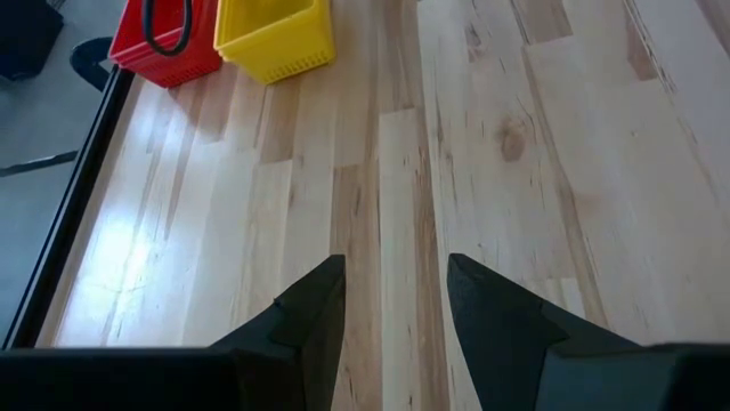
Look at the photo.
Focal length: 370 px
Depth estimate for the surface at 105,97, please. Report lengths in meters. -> About 0.519 m.
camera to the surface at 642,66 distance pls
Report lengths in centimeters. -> About 28.9 cm.
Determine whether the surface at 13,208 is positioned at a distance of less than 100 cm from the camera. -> No.
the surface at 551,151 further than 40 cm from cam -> No.
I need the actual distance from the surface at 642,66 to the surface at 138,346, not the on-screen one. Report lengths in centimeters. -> About 48.8 cm.
